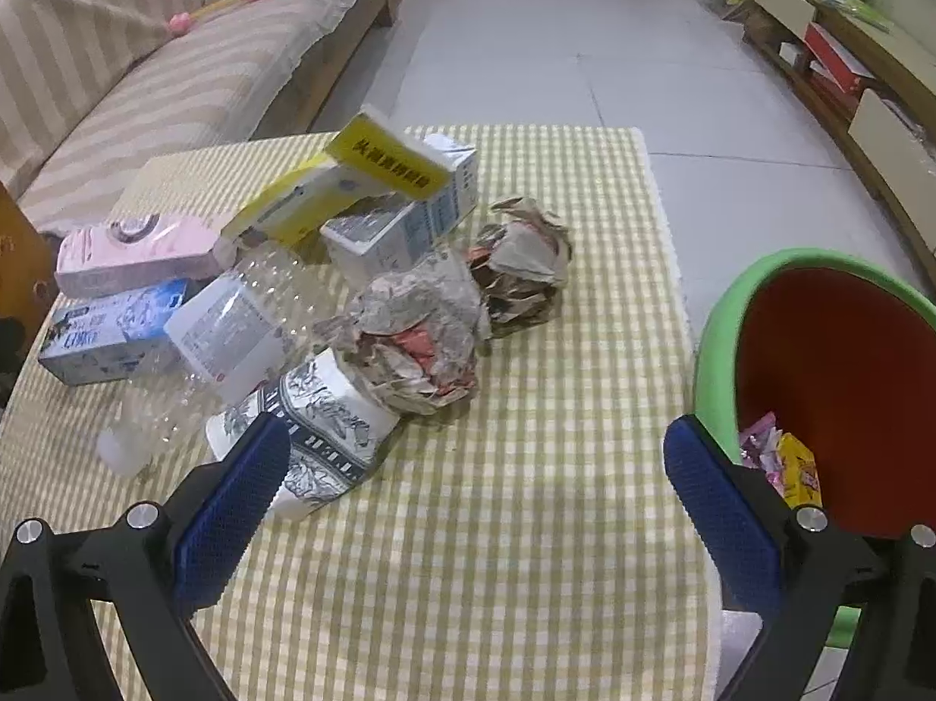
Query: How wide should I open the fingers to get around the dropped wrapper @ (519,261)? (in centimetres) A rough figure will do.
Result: Around 5 centimeters, I'd say.
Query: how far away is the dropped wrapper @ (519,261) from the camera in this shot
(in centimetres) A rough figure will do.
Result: 22 centimeters from the camera.
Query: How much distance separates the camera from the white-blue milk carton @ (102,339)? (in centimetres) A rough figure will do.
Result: Close to 24 centimeters.
